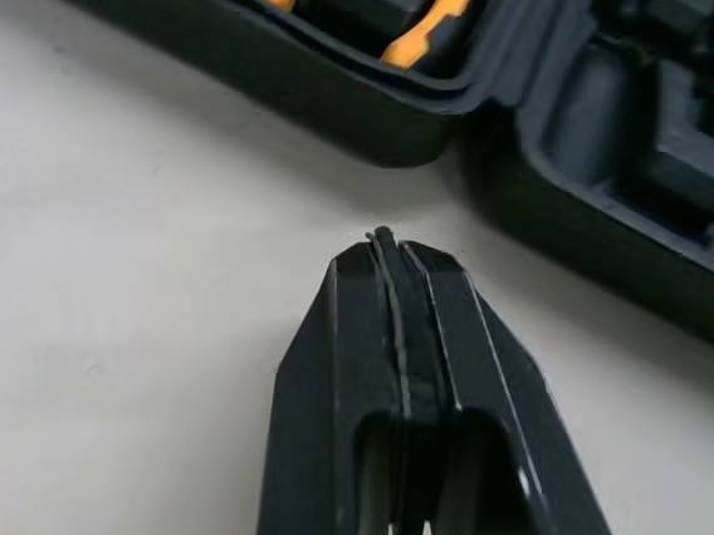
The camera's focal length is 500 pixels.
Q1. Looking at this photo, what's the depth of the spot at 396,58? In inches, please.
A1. 4.4 inches

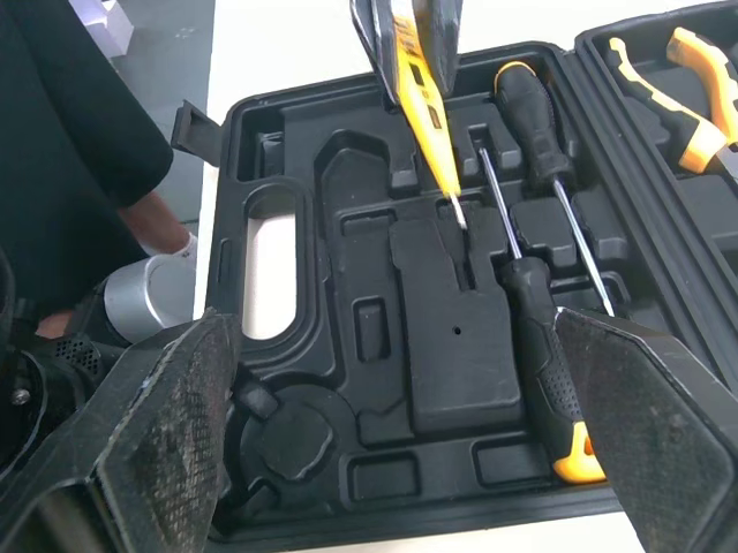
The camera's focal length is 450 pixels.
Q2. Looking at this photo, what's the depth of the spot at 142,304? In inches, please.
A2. 13.8 inches

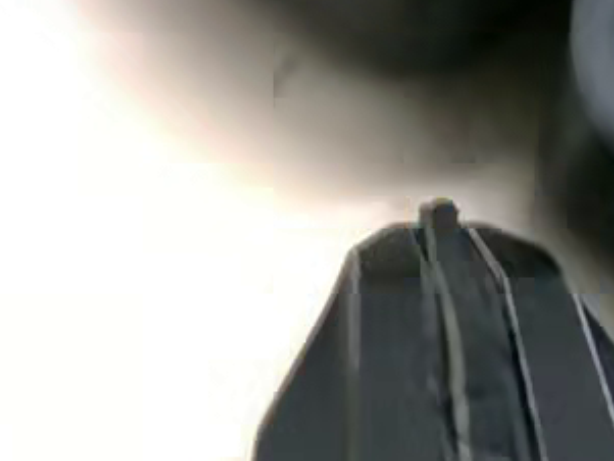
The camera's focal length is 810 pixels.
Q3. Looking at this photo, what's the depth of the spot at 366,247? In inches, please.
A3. 3.0 inches

